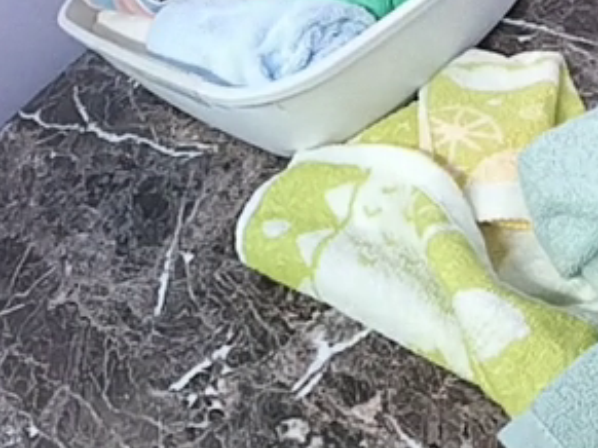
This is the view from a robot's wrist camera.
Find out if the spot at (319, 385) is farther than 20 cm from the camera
yes
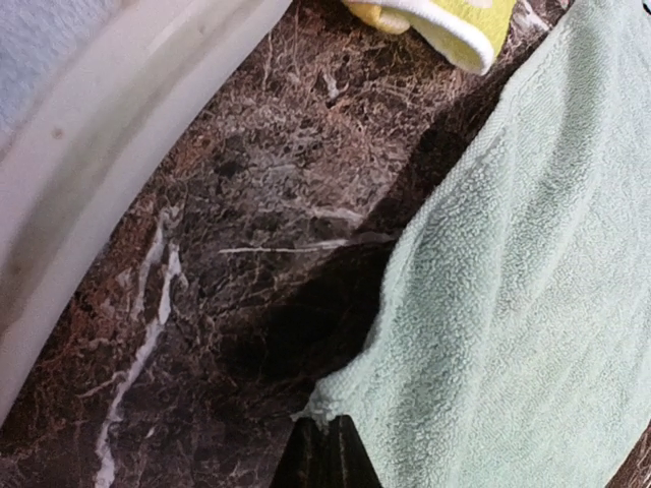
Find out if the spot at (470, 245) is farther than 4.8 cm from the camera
yes
